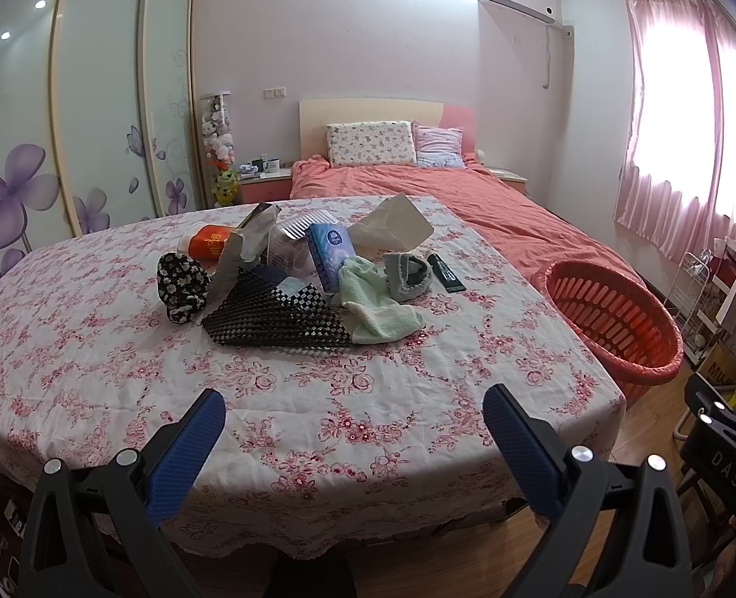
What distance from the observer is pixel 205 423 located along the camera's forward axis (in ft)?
0.298

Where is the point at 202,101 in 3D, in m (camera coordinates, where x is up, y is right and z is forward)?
(1.582, -1.298, 1.859)

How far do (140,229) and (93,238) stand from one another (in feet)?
0.536

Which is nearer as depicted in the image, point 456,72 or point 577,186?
point 456,72

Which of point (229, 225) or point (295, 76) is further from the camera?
point (295, 76)

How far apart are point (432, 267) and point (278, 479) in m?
0.302

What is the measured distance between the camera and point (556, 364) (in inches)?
9.97

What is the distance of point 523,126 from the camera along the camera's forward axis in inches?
97.76

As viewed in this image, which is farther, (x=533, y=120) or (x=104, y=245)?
(x=533, y=120)

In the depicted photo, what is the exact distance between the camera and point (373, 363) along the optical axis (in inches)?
10.03

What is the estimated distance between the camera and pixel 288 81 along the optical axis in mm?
1999

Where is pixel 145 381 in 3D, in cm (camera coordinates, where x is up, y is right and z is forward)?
(-7.3, -19.5, 21.6)

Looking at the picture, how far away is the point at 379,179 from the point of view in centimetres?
190.8

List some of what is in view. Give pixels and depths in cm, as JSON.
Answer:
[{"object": "black floral pouch", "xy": [179, 284], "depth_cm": 27.1}, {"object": "black woven mat", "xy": [275, 319], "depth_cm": 26.7}, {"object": "floral tablecloth", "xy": [104, 357], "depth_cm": 23.1}]

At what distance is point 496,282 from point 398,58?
258.4cm

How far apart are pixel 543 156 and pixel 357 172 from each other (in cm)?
215.5

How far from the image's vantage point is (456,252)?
435 millimetres

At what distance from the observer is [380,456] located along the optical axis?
18.4 cm
